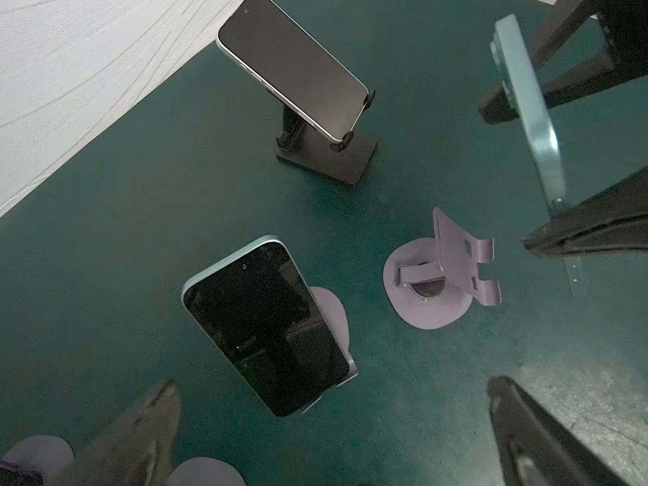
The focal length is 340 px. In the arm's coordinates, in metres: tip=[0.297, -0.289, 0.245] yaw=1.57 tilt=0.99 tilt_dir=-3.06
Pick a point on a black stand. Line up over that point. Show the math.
Black stand: pixel (323, 162)
Where the gripper would land: (362, 409)
Offset right in the image ≈ -0.034 m
Offset up in the image ≈ 0.244 m
Image right, in the arm's axes = (cos(yaw), sin(yaw)) = (cos(1.57), sin(1.57)) = (0.001, 1.000)
Image up, in the arm's axes = (-sin(yaw), cos(yaw)) = (-1.000, 0.001)
Move = offset right × image right + offset up × image up = -0.034 × (0.001, 1.000) + 0.244 × (-1.000, 0.001) = (-0.244, -0.034) m
Goal = tip + move = (0.297, -0.289) + (-0.244, -0.034) = (0.053, -0.323) m
Distance to move = √((-0.244)² + (-0.034)²) = 0.246 m
Lined up before moving (within 0.02 m)? 0.246 ≥ 0.02, so no
